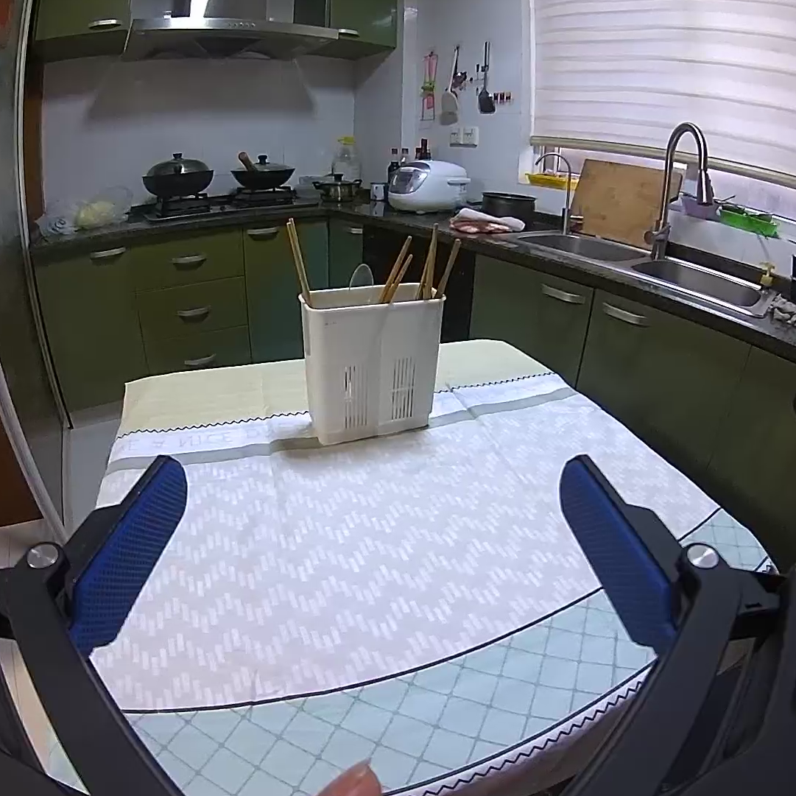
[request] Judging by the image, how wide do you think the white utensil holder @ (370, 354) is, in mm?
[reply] 141 millimeters
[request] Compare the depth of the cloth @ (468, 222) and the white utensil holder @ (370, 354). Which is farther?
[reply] The cloth
